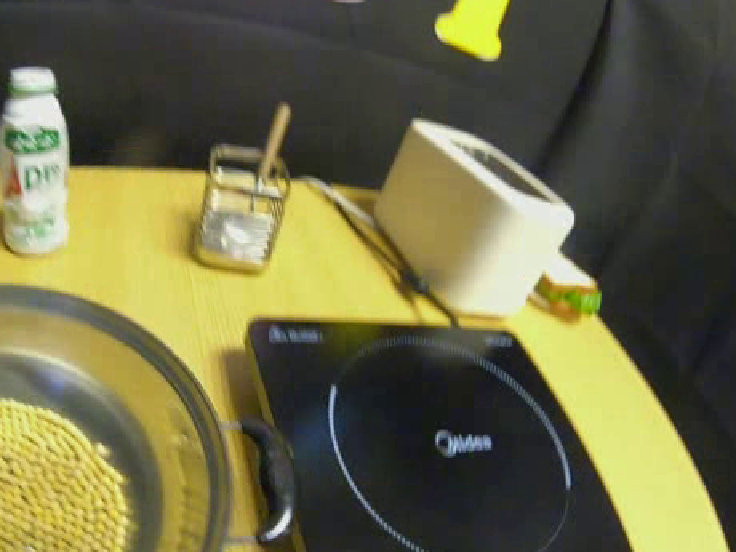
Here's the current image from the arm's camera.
> Let me check the distance from the drink bottle at pixel (34, 162) to the black induction cooktop at pixel (447, 482).
421 mm
> camera to the black induction cooktop at pixel (447, 482) distance pls
290 mm
> Let me know the depth of the point at (300, 304).
482 mm
> Compare the depth of the sandwich at pixel (567, 293) and the drink bottle at pixel (34, 162); which is closer to the camera?
The drink bottle
> What depth does the camera see the white toaster at pixel (471, 218) at?
515 mm
> The wide steel pot at pixel (103, 370) or the stick at pixel (276, 138): which one is farther away from the camera?
The stick
